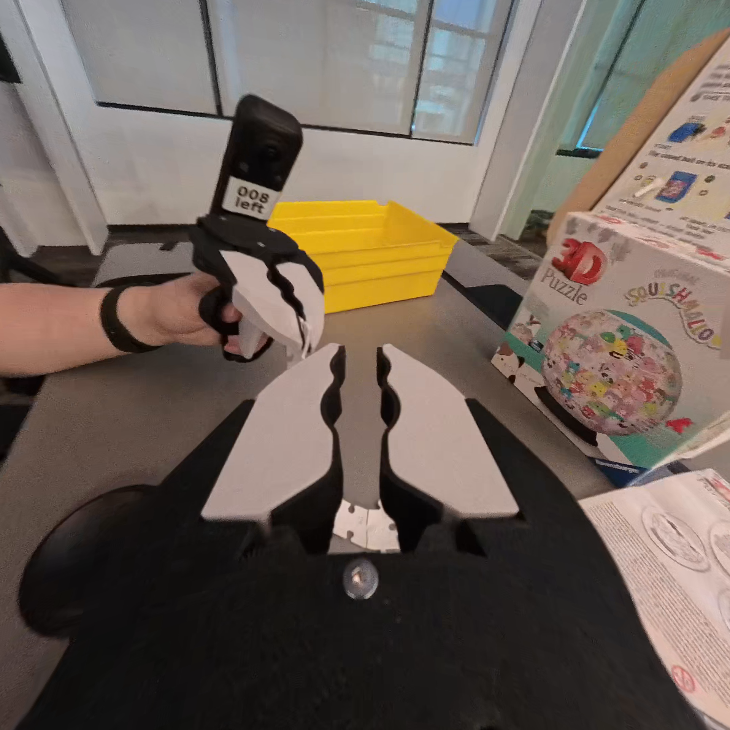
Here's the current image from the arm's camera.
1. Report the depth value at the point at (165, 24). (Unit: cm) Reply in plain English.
About 183 centimeters.
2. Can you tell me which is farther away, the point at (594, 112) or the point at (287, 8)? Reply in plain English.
The point at (594, 112) lies farther out.
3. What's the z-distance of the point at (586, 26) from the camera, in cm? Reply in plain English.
It's roughly 240 centimeters from the lens.
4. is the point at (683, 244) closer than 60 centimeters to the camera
Yes.
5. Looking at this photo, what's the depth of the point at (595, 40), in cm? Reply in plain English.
The point at (595, 40) sits about 246 centimeters away.
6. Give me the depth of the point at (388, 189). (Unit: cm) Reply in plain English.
The camera is 288 centimeters from the point at (388, 189).
